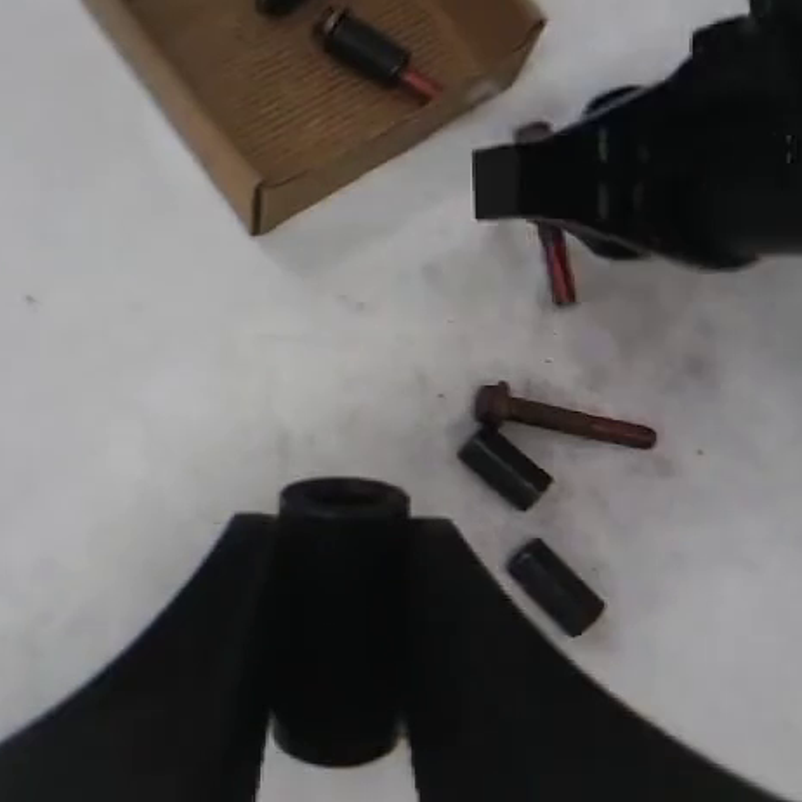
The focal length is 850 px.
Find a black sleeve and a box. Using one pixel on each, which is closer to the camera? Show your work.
Black sleeve: at (334, 637), depth: about 10.6 cm
Box: at (193, 125), depth: about 34.6 cm
Compare the depths: 10.6 < 34.6
Answer: black sleeve
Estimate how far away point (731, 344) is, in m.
0.366
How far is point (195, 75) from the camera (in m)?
0.385
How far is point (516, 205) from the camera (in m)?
0.244
